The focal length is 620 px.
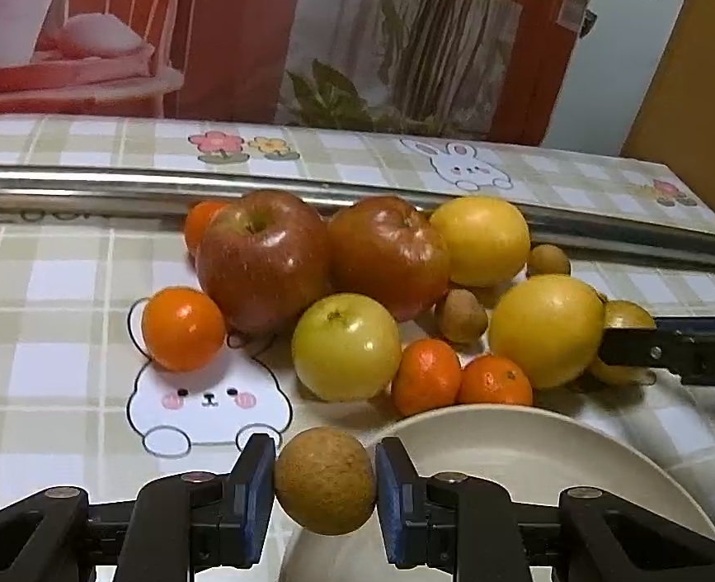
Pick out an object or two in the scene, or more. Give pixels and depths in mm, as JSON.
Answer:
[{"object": "plate", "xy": [564, 447], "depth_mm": 255}, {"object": "small brown fruit", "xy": [325, 482], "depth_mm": 134}]

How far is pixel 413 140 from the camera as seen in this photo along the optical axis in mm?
525

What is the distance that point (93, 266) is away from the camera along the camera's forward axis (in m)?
0.30

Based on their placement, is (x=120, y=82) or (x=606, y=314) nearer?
(x=606, y=314)

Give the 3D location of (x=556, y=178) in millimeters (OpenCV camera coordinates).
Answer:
(180, -101, 532)

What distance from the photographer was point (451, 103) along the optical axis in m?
0.74

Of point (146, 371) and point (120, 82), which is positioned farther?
point (120, 82)

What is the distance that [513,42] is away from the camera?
714mm

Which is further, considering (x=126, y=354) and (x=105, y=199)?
(x=105, y=199)

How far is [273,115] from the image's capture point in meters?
0.69

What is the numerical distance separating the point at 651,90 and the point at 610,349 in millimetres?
508

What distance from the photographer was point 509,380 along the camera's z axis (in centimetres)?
26.8

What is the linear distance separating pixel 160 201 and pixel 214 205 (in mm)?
43

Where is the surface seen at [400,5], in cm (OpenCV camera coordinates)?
(5.1, -32.1, 64.2)

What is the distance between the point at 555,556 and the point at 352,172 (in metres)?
0.38

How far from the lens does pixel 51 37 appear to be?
0.53m

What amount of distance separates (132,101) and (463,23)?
1.278ft

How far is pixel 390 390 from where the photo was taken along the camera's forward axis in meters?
0.28
